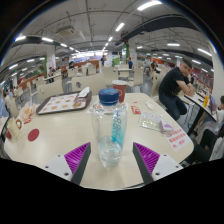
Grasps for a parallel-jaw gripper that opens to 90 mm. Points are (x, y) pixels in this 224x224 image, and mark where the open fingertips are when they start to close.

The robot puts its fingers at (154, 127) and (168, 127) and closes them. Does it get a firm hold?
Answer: No

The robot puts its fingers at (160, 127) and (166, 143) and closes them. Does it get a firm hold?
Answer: No

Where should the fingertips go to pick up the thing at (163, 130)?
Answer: [[158, 120], [165, 134]]

